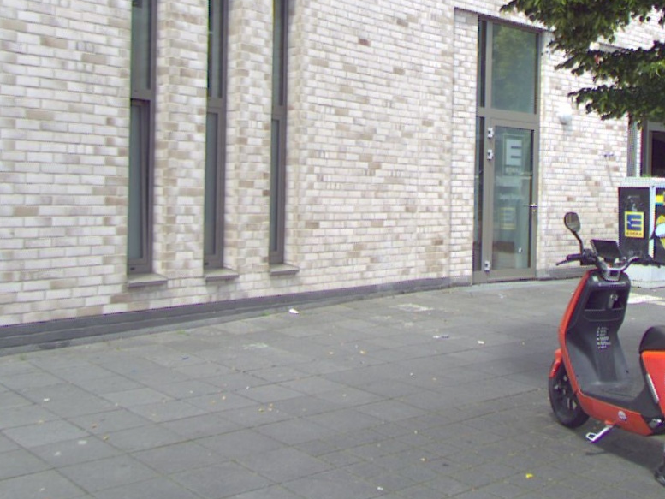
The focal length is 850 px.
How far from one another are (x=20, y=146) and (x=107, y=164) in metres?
0.81

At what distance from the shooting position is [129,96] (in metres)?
7.63

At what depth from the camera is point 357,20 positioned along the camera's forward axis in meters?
9.71

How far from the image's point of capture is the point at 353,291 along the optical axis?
994 cm

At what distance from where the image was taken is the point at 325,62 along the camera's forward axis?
368 inches

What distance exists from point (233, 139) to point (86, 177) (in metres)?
1.80

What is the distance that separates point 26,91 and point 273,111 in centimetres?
298

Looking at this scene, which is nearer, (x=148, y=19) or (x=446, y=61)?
(x=148, y=19)

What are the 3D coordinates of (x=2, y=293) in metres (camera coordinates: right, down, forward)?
(-2.59, 0.33, 6.68)

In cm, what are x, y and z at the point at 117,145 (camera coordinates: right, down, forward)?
(-188, -87, 738)

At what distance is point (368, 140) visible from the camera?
1004 cm

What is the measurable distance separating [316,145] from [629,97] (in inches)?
172

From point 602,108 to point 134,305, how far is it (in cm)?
431

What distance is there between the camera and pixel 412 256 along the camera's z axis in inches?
424

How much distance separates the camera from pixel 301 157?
916cm

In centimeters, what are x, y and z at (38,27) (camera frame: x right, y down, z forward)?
(-237, -172, 675)

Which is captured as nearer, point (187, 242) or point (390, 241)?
point (187, 242)

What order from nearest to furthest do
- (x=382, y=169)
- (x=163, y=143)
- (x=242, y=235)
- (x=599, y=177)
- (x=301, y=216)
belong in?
(x=163, y=143)
(x=242, y=235)
(x=301, y=216)
(x=382, y=169)
(x=599, y=177)

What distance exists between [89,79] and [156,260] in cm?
178

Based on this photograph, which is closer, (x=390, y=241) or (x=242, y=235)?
(x=242, y=235)

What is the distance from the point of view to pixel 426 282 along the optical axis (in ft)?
35.9

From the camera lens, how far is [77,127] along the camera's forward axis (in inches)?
279

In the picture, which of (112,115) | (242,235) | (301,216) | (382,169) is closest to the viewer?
(112,115)
